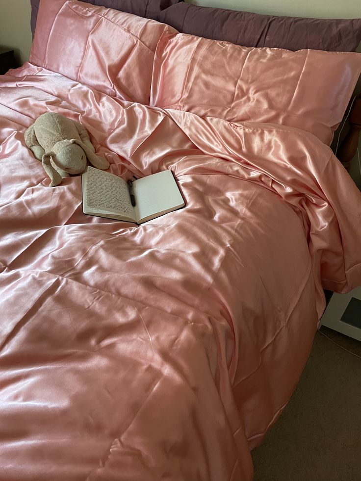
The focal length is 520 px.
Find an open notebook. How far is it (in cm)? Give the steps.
Location: (118, 196)
Endpoints: (82, 193), (182, 198)
Span in the image = sqrt((182 - 82)^2 + (198 - 193)^2) = 100 px
True span ≈ 26.5 cm
Distance from the camera = focal length * true span / span in the image = 520 * 26.5 / 100 = 137.8 cm
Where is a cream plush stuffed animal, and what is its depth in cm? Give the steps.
Location: (62, 146)
Endpoints: (32, 124), (103, 169)
Span in the image = sqrt((103 - 32)^2 + (169 - 124)^2) = 84 px
True span ≈ 23.8 cm
Distance from the camera = focal length * true span / span in the image = 520 * 23.8 / 84 = 147.3 cm
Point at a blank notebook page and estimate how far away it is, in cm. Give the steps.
Location: (156, 194)
Endpoints: (134, 207), (176, 184)
Span in the image = sqrt((176 - 134)^2 + (207 - 184)^2) = 48 px
True span ≈ 12.7 cm
Distance from the camera = focal length * true span / span in the image = 520 * 12.7 / 48 = 137.6 cm
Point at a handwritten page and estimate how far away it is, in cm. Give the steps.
Location: (108, 193)
Endpoints: (86, 174), (134, 217)
Span in the image = sqrt((134 - 86)^2 + (217 - 174)^2) = 64 px
True span ≈ 17.2 cm
Distance from the camera = focal length * true span / span in the image = 520 * 17.2 / 64 = 139.8 cm
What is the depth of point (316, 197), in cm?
135.1
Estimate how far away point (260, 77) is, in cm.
148.0
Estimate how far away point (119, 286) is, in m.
1.108
